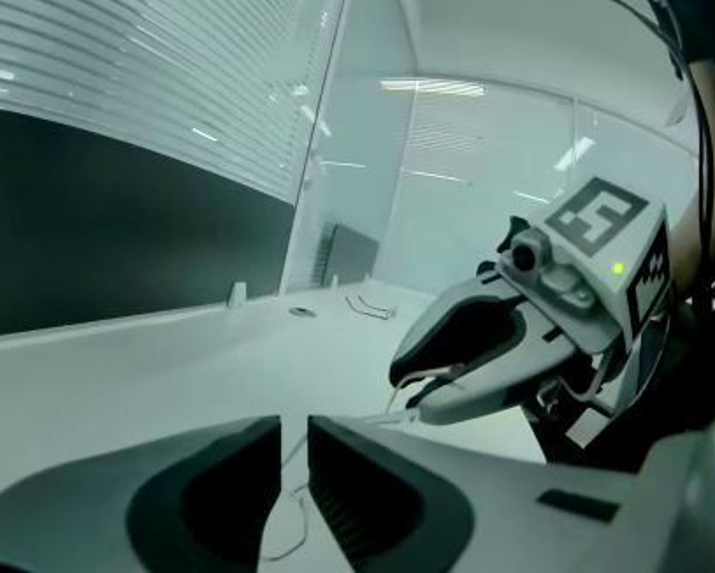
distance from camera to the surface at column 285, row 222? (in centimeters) 59.4 cm.
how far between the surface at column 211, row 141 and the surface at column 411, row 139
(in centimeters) 174.4 cm.
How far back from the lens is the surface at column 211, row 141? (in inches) 14.9 in.
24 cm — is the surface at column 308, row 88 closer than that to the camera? No.
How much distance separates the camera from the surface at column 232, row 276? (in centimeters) 46.9 cm.
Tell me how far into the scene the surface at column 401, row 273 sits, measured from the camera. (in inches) 72.5 in.
